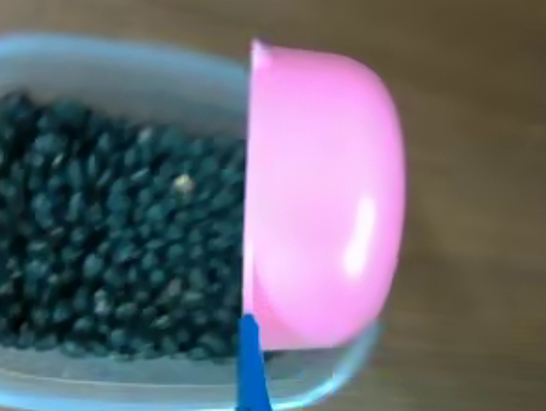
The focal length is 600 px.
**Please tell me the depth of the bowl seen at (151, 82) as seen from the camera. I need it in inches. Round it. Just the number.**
8

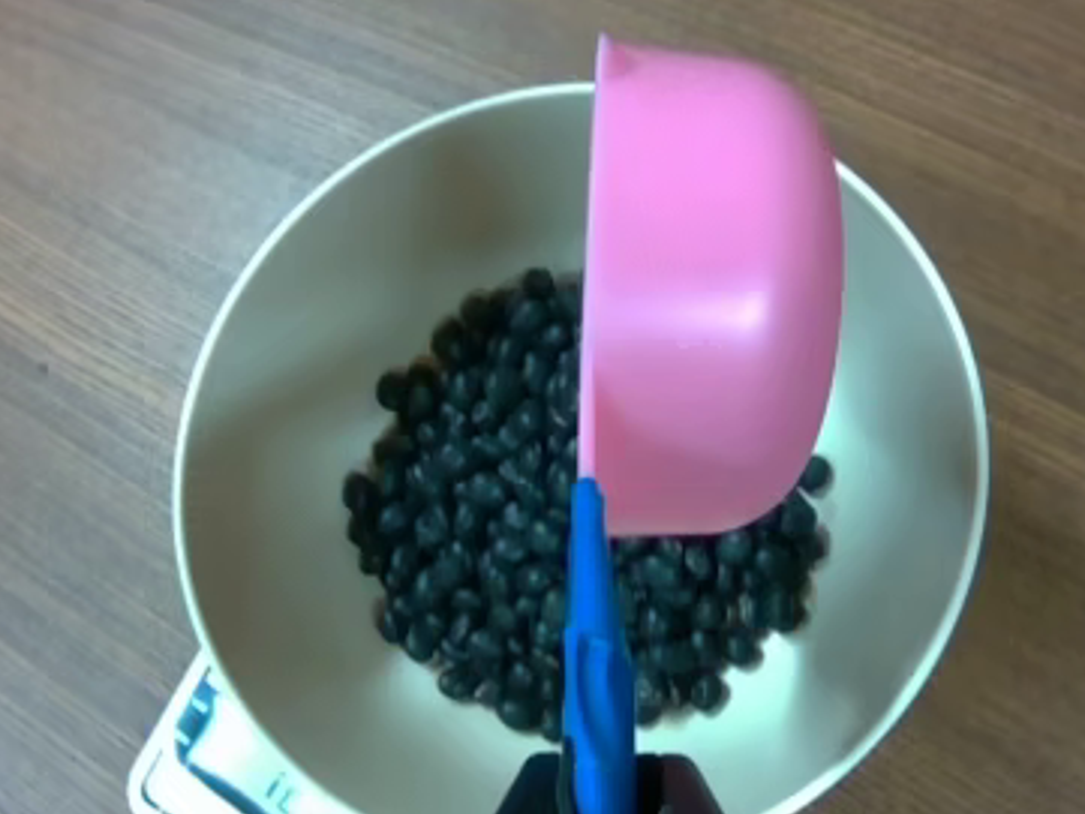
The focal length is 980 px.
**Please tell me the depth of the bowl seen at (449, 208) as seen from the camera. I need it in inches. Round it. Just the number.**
9

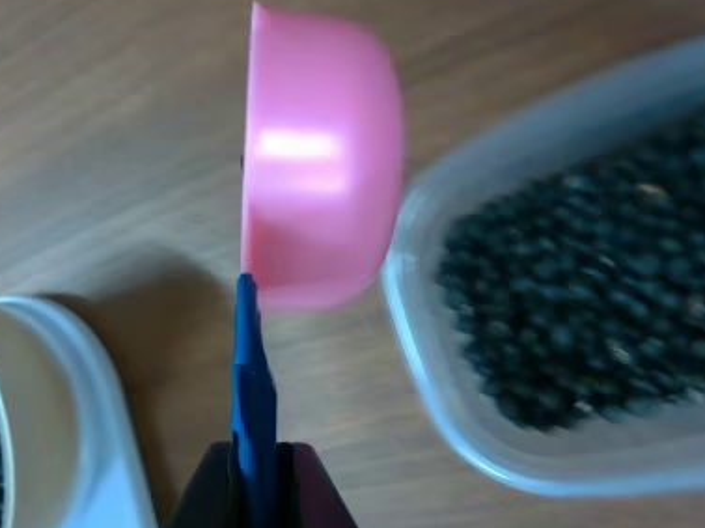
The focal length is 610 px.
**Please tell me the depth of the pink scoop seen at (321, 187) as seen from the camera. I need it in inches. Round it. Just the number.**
5

